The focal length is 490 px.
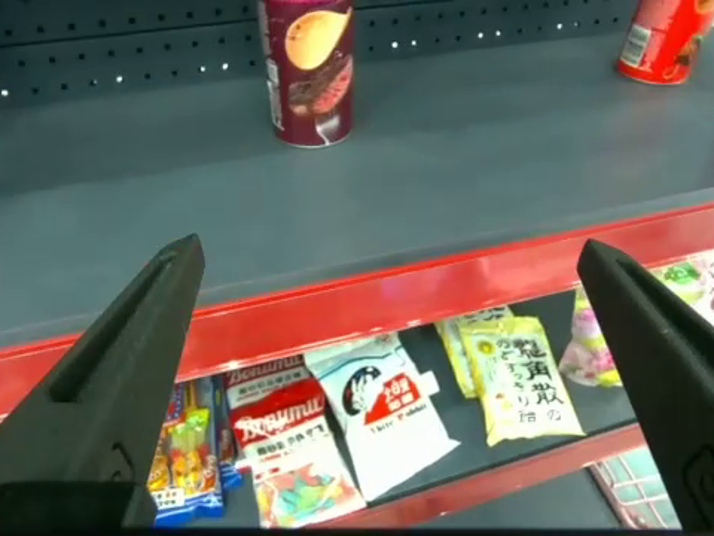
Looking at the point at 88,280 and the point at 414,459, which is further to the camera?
the point at 414,459

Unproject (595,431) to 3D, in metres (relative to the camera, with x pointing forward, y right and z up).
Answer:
(0.666, 0.330, -0.225)

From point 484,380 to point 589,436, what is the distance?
0.518ft

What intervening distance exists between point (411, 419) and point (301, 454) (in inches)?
5.91

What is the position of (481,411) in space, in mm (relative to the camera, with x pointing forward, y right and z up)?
(679, 175, -202)

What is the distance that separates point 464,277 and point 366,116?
199mm

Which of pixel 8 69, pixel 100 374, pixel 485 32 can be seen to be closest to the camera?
pixel 100 374

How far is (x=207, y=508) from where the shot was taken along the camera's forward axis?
569mm

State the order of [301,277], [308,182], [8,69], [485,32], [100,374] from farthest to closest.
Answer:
[485,32] > [8,69] > [308,182] > [301,277] > [100,374]

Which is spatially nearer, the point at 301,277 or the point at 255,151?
the point at 301,277

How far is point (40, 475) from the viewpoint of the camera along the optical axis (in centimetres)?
6.6

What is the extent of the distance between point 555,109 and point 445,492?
47.1cm

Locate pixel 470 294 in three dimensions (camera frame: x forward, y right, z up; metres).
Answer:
(0.310, 0.073, -0.017)

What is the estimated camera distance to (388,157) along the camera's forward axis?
38.4cm

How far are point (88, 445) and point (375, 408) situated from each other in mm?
596

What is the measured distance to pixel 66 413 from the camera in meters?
0.076

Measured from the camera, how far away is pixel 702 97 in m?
0.454

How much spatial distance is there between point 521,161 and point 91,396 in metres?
0.356

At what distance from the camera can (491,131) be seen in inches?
16.23

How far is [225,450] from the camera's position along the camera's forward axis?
62.5 cm

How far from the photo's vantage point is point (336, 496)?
592 millimetres

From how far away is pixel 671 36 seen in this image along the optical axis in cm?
44.8

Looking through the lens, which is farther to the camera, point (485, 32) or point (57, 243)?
point (485, 32)
